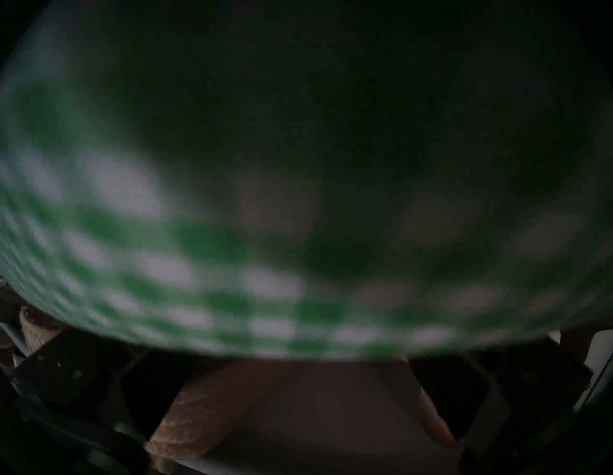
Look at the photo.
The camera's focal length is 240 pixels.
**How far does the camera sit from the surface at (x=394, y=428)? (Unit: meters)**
0.133 m

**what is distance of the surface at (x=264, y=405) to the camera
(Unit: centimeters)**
13.8 cm

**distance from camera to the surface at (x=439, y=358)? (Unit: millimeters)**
66 mm

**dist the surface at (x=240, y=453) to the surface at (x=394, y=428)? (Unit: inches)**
3.9 in

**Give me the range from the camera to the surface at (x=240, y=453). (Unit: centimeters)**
10.2 cm

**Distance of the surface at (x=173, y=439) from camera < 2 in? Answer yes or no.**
No

